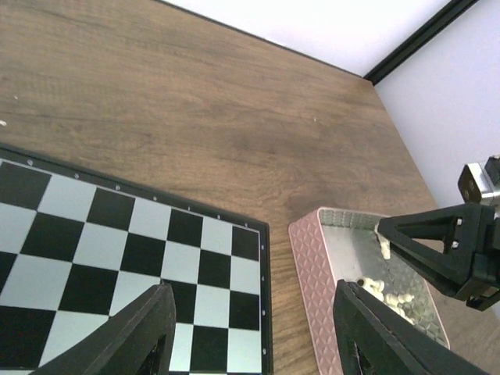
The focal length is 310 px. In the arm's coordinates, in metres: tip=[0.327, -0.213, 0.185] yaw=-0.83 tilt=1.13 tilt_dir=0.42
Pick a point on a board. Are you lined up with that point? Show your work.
Board: pixel (89, 237)
Where the gripper would land if it went straight down: (117, 355)
Offset right in the picture ~ -0.041 m
Offset up in the picture ~ 0.073 m
Picture right, in the arm's axes = (cos(yaw), sin(yaw)) = (cos(-0.83), sin(-0.83)) = (0.675, -0.738)
Picture up, in the arm's axes = (-sin(yaw), cos(yaw)) = (0.738, 0.675)
Move = offset right * picture right + offset up * picture up = -0.041 * (0.675, -0.738) + 0.073 * (0.738, 0.675) = (0.026, 0.080) m
Goal = tip + move = (0.327, -0.213) + (0.026, 0.080) = (0.353, -0.133) m
Length of the move = sqrt(0.026**2 + 0.080**2) = 0.084 m
Lined up (within 0.02 m)? 0.084 >= 0.02, so no
